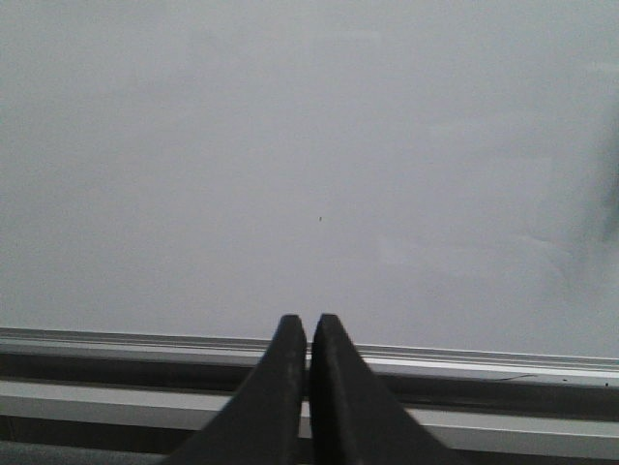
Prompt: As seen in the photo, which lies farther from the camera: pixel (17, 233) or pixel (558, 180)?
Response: Pixel (17, 233)

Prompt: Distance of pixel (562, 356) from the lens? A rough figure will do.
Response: About 0.29 m

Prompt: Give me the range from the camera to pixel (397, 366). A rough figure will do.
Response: About 0.30 m

